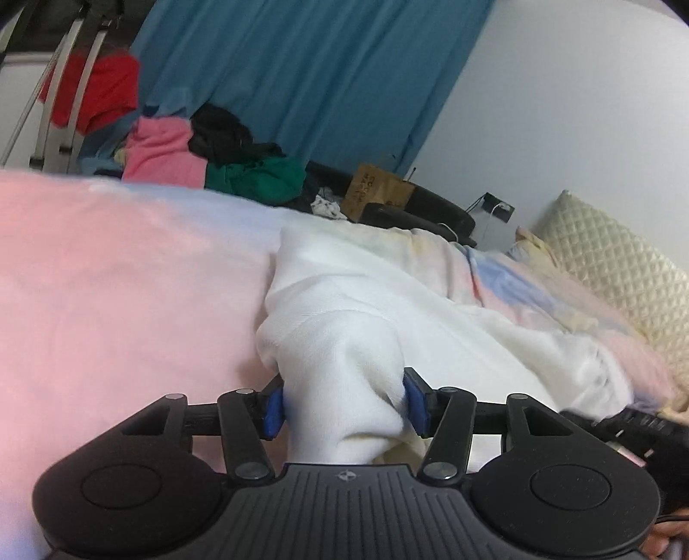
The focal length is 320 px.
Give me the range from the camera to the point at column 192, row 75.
99.1 cm
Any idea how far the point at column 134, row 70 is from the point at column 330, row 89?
88.6 cm
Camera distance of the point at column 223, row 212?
33.8 cm
